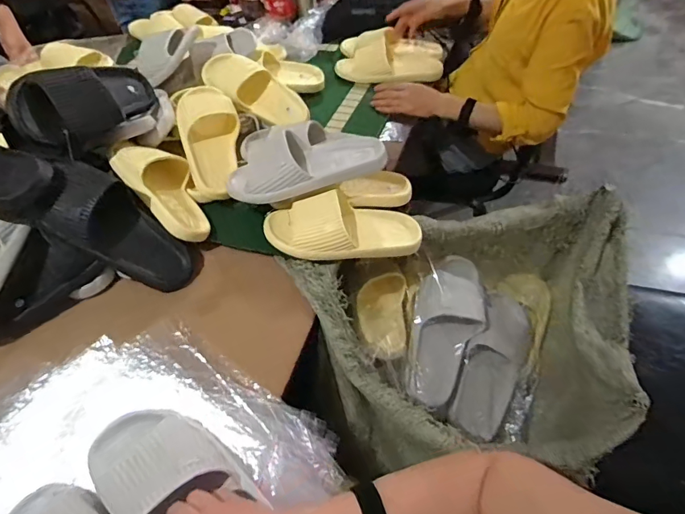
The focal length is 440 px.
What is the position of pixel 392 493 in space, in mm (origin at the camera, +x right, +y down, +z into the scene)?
(48, 226, 416)

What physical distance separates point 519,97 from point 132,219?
2.860ft

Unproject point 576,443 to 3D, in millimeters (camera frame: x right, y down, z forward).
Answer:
(296, 237, 551)

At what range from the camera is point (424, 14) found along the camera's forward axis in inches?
46.53

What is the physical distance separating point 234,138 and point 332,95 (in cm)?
38.5

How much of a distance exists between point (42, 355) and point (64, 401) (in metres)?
0.105

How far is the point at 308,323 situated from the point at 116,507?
0.314m

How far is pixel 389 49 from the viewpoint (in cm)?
114.6

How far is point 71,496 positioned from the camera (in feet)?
1.501

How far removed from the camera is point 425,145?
1233 mm

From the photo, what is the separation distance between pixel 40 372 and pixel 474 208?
42.48 inches

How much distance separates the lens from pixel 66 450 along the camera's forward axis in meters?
0.520

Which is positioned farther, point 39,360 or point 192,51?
point 192,51

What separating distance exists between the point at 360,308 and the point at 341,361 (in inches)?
8.07

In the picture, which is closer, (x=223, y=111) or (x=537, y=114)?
(x=223, y=111)

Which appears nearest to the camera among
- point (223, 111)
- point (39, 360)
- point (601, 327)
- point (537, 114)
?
point (39, 360)

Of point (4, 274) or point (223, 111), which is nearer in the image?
point (4, 274)

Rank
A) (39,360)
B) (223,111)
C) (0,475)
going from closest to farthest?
(0,475) < (39,360) < (223,111)

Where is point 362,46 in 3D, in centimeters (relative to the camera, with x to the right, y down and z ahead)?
(5.5, -56.8, 117.7)

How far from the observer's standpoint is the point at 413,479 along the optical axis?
42.3 centimetres

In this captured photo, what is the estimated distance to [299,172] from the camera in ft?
2.325

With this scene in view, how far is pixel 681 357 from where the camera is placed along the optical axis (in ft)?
2.813

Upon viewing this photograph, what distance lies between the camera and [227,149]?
824 millimetres
